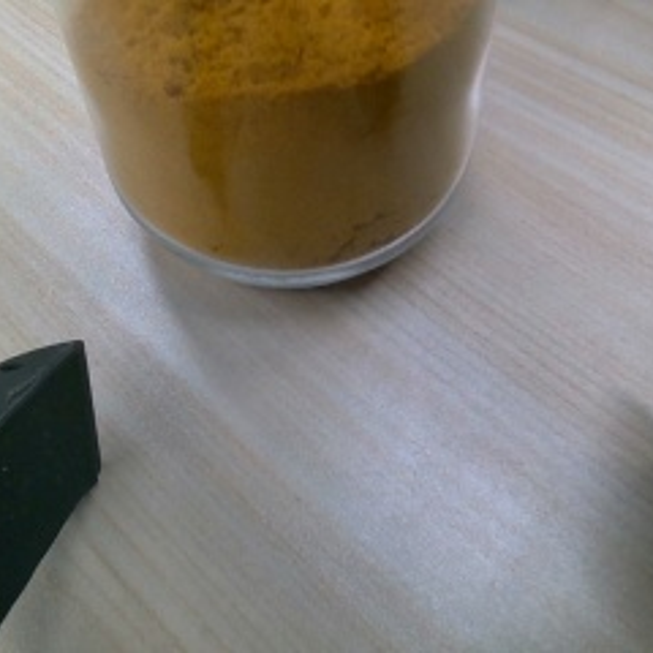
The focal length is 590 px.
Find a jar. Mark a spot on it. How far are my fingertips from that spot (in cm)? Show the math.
Where the fingertips would meet: at (375, 360), depth ≈ 11.2 cm
Jar: at (276, 137), depth ≈ 10.4 cm
Forward = object depth − fingertip depth = 10.4 − 11.2 = -0.8 cm
Right of the fingertips ≈ -1.8 cm
Down from the fingertips ≈ -4.0 cm
Straight-line distance = √(forward² + right² + down²) = √((-0.8)² + (-1.8)² + (-4.0)²) = 4.5 cm
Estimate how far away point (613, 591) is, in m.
0.117
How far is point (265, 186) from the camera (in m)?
0.114
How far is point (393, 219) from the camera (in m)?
0.130
